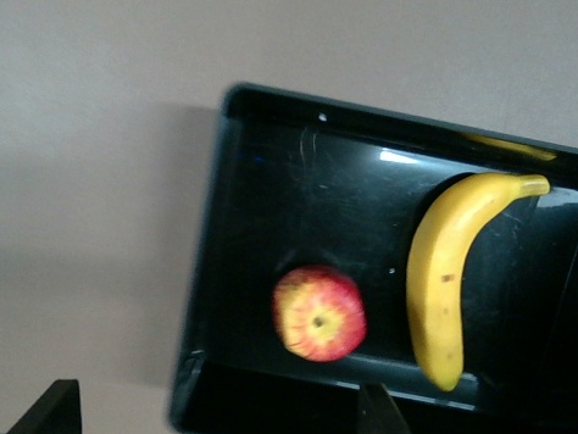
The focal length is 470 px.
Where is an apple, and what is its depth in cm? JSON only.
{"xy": [316, 301], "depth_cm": 34.5}
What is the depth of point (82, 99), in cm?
39.0
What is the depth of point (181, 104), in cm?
38.8
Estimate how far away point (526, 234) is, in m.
0.397
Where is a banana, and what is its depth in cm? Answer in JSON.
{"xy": [446, 232], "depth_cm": 35.8}
